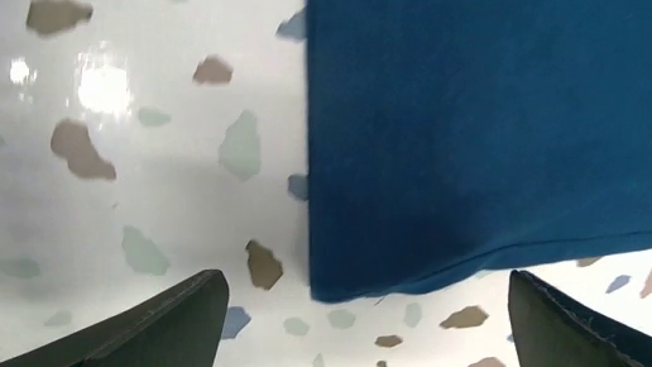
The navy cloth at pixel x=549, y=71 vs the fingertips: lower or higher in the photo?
Higher.
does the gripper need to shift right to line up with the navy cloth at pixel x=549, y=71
Yes.
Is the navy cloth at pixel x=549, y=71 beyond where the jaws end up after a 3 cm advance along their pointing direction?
Yes.
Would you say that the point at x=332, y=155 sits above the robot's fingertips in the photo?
Yes.
